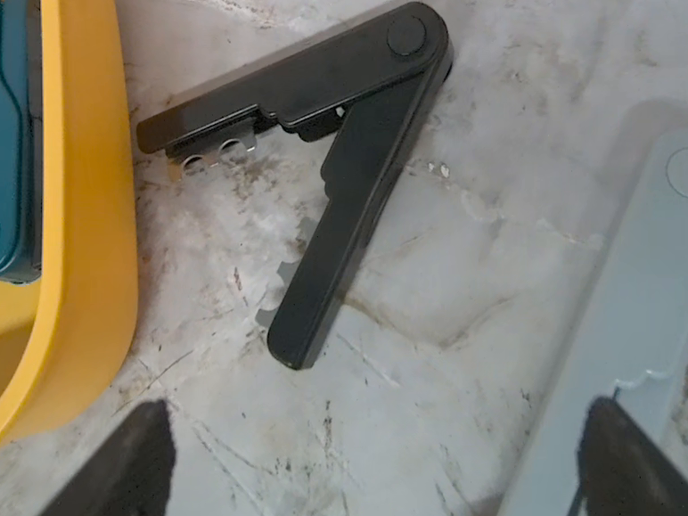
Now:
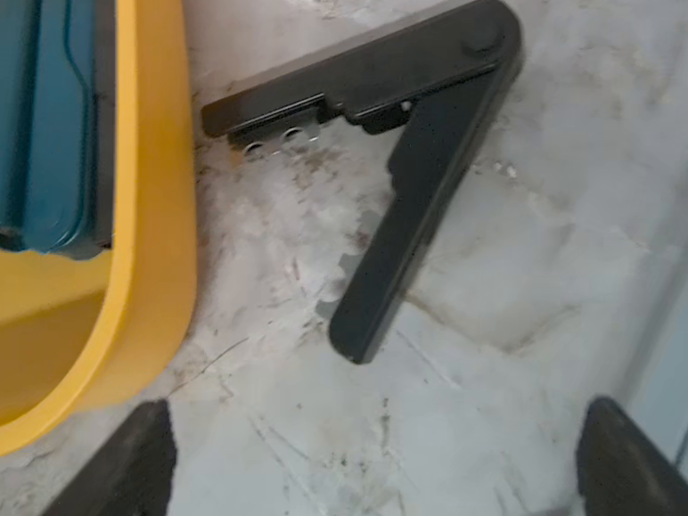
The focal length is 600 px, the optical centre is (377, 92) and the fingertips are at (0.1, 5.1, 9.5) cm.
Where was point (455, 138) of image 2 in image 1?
[387, 142]
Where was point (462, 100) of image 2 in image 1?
[392, 103]
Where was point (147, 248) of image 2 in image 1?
[78, 268]
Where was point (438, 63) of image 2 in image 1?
[369, 68]
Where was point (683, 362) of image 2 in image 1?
[605, 346]
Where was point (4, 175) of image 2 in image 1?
out of view
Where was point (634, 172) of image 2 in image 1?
[559, 165]
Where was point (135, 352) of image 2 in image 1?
[71, 373]
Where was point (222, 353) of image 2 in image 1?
[166, 368]
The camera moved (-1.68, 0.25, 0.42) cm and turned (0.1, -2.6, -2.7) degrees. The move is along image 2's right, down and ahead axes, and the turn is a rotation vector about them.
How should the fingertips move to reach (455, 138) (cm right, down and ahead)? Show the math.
In image 1: (387, 142)
Lens distortion: small
Without the rotation = (387, 142) rotated by (-0.1, 2.6, 2.7) degrees = (412, 144)
Shift in x = 412 - 455 = -43 px
Pixels from centre = 412 - 377 = 35 px
Depth = (focal length × move right - pixels from centre × move ahead) / shift = (600 × (-1.68) - 35 × 0.42) / (-43) = (-1008 - 14.7) / (-43) = -1022.7 / (-43) = 23.8 cm
Right of the camera = (x - centre x) × depth / focal length = (455 - 377) × 23.8 / 600 = 3.1 cm
Down from the camera = (y - centre y) × depth / focal length = (138 - 92) × 23.8 / 600 = 1.8 cm
From the fingertips = (right, down, depth) - fingertips = (3.1, 1.8, 23.8) - (0.1, 5.1, 9.5) = (3.0, -3.3, 14.3) cm
If I closed now, would that point be between the fingertips? no
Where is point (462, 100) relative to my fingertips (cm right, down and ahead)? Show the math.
In image 1: (392, 103)
Lens distortion: small
Without the rotation = (392, 103) rotated by (-0.1, 2.6, 2.7) degrees = (419, 105)
Shift in x = 419 - 462 = -43 px
Pixels from centre = 419 - 377 = 42 px
Depth = (focal length × move right - pixels from centre × move ahead) / shift = (600 × (-1.68) - 42 × 0.42) / (-43) = (-1008 - 17.64) / (-43) = -1025.64 / (-43) = 23.9 cm
Right of the camera = (x - centre x) × depth / focal length = (462 - 377) × 23.9 / 600 = 3.4 cm
Down from the camera = (y - centre y) × depth / focal length = (100 - 92) × 23.9 / 600 = 0.3 cm
From the fingertips = (right, down, depth) - fingertips = (3.4, 0.3, 23.9) - (0.1, 5.1, 9.5) = (3.3, -4.8, 14.4) cm
If I closed now, would that point be between the fingertips? no
